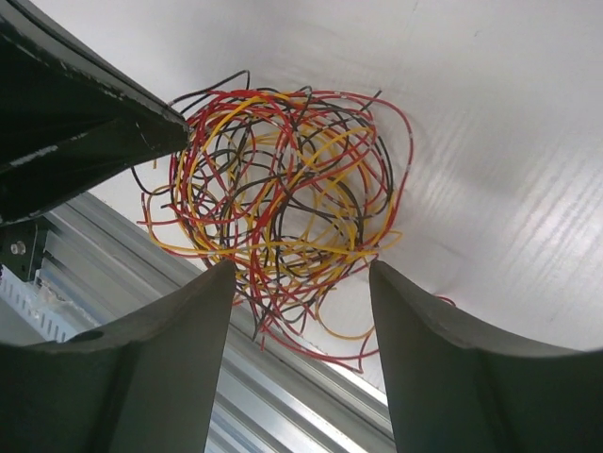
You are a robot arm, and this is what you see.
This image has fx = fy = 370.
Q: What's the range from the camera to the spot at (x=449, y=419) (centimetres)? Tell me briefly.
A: The estimated depth of the spot at (x=449, y=419) from the camera is 7.0 centimetres.
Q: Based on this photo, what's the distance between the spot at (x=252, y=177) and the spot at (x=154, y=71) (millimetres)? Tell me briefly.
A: The distance of the spot at (x=252, y=177) from the spot at (x=154, y=71) is about 112 millimetres.
